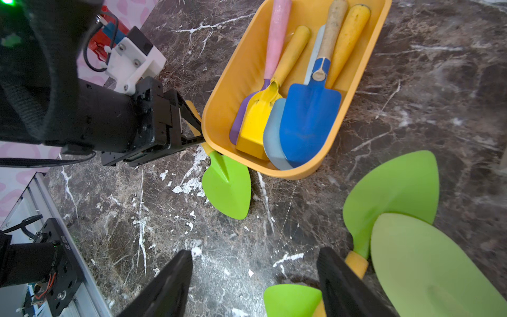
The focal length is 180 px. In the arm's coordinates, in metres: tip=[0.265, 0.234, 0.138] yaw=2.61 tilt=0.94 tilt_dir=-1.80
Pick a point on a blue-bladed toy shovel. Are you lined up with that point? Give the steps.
Blue-bladed toy shovel: pixel (312, 103)
Going straight down, the gripper lands at: (293, 251)
Offset right in the image ≈ 0.042 m
Offset up in the image ≈ 0.149 m
Image right, in the arm's axes = (cos(yaw), sin(yaw)) = (cos(2.61), sin(2.61)) = (-0.862, 0.507)
Image up, in the arm's axes = (-sin(yaw), cos(yaw)) = (-0.507, -0.862)
Move = offset right × image right + offset up × image up = 0.042 × (-0.862, 0.507) + 0.149 × (-0.507, -0.862) = (-0.112, -0.107) m
Goal = tip + move = (0.265, 0.234) + (-0.112, -0.107) = (0.153, 0.127) m
Length of the move = √((-0.112)² + (-0.107)²) = 0.155 m
Lined up (within 0.02 m)? 0.155 ≥ 0.02, so no
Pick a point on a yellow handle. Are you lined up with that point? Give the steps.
Yellow handle: pixel (300, 38)
Going straight down, the gripper lands at: (293, 251)
Offset right in the image ≈ 0.039 m
Offset up in the image ≈ 0.268 m
Image right, in the arm's axes = (cos(yaw), sin(yaw)) = (cos(2.61), sin(2.61)) = (-0.862, 0.507)
Image up, in the arm's axes = (-sin(yaw), cos(yaw)) = (-0.507, -0.862)
Move = offset right × image right + offset up × image up = 0.039 × (-0.862, 0.507) + 0.268 × (-0.507, -0.862) = (-0.169, -0.211) m
Goal = tip + move = (0.265, 0.234) + (-0.169, -0.211) = (0.096, 0.023) m
Length of the move = √((-0.169)² + (-0.211)²) = 0.270 m
Lined up (within 0.02 m)? 0.270 ≥ 0.02, so no
